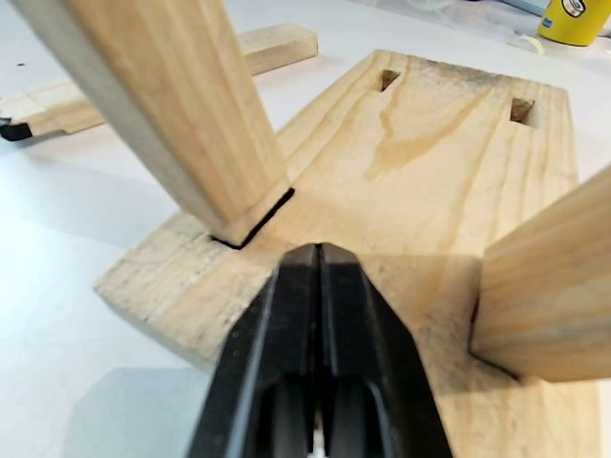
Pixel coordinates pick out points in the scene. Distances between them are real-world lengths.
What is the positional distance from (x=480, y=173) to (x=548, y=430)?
100 millimetres

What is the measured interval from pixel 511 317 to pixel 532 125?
14.5 cm

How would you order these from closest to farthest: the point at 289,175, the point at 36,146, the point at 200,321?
the point at 200,321, the point at 289,175, the point at 36,146

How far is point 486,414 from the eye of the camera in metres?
0.074

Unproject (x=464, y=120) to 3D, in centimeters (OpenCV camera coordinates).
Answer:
(8.4, -6.7, 15.8)

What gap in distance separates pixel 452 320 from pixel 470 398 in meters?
0.021

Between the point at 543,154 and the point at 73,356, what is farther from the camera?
the point at 543,154

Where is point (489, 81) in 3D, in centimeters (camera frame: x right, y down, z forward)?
(11.8, -10.6, 19.0)

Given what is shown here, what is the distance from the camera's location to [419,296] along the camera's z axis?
0.092m

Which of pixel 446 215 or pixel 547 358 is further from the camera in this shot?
pixel 446 215

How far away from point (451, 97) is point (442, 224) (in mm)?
108

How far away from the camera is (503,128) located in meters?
0.154

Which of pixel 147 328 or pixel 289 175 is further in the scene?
pixel 289 175

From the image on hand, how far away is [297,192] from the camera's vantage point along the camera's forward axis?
0.124 metres

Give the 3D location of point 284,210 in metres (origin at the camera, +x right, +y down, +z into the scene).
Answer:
(-0.010, -0.014, 0.117)

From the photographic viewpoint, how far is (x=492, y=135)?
0.149 metres

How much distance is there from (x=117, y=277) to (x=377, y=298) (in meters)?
0.083

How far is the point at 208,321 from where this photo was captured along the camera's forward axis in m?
0.087

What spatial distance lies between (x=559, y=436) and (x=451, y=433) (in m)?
0.028

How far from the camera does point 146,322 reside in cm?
8.7

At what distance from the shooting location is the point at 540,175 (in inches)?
5.12

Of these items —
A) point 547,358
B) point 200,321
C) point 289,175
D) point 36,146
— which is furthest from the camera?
point 36,146

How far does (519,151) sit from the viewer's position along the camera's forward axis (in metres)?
0.142
